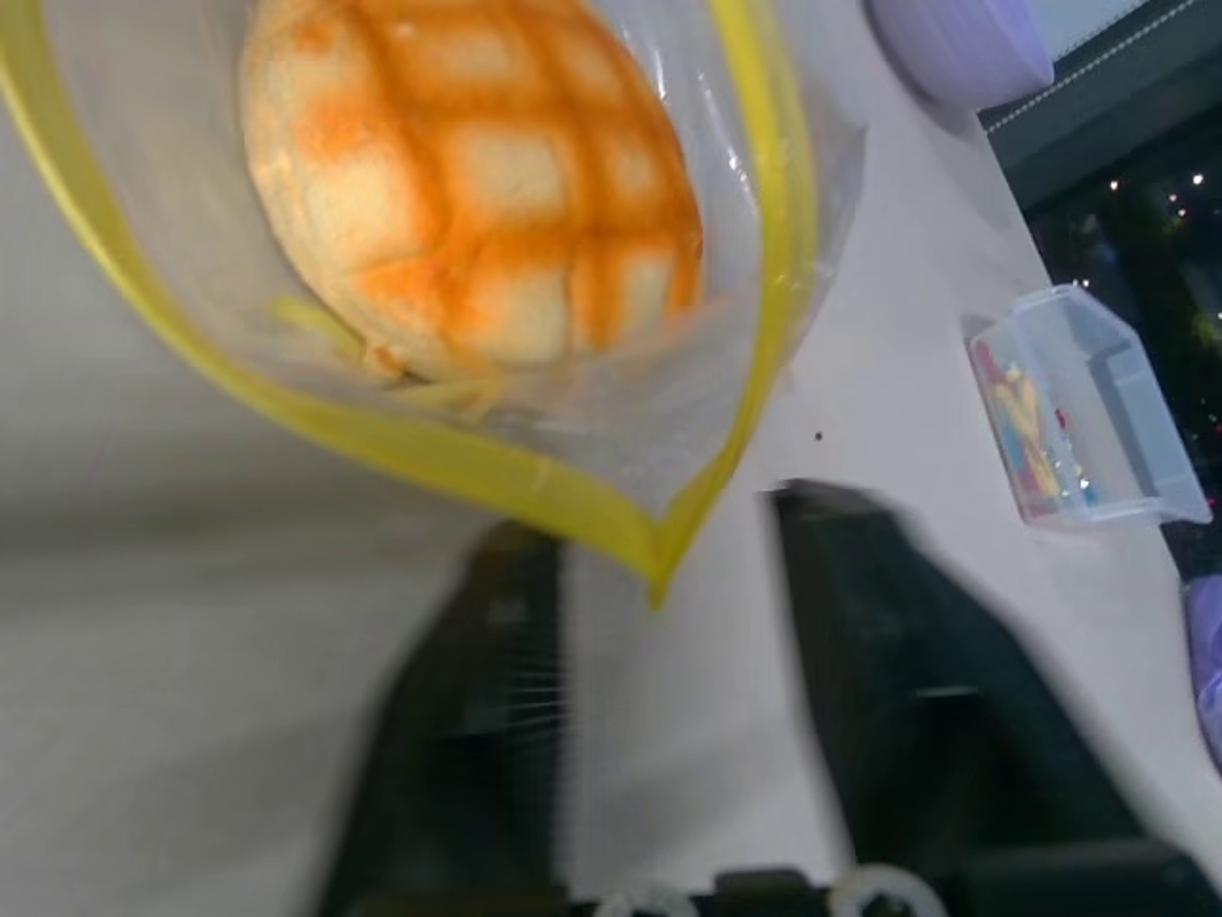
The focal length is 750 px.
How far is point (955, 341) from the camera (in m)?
0.365
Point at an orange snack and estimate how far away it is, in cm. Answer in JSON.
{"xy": [468, 170], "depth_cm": 10.9}
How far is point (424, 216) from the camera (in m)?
0.107
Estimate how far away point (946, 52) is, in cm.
41.7
